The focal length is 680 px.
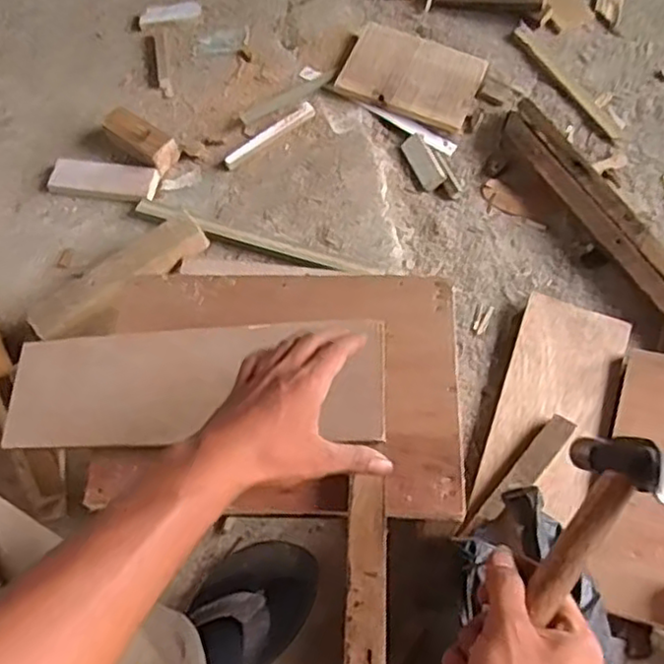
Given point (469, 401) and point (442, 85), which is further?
point (442, 85)

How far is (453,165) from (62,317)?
1.903ft

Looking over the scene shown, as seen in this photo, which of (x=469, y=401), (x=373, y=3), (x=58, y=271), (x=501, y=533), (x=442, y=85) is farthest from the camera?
(x=373, y=3)

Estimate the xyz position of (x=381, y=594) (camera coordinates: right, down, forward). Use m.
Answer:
(0.038, 0.201, 0.524)

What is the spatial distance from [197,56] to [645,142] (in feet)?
2.295

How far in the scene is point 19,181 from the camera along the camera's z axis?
1.010 m

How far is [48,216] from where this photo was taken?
98.4 centimetres

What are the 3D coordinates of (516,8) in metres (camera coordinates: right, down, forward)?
(0.292, -0.511, 1.078)

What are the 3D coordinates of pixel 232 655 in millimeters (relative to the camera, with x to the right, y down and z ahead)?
(-95, 307, 649)

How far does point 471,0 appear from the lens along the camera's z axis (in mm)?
1107

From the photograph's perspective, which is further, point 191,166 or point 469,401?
point 191,166

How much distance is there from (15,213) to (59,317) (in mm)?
249

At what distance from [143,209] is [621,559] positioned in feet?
2.431

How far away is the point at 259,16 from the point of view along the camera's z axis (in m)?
1.134

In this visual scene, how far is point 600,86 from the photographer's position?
104.4 cm

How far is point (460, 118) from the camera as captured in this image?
3.354ft

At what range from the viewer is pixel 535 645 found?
14.29 inches

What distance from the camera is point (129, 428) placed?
0.607 meters

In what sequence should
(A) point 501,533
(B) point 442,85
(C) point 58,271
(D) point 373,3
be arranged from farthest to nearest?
(D) point 373,3 > (B) point 442,85 > (C) point 58,271 > (A) point 501,533

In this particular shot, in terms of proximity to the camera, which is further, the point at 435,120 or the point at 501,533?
the point at 435,120

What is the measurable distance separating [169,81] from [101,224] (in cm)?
27.0

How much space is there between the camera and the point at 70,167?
0.996 meters

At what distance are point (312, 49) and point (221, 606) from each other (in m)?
0.838
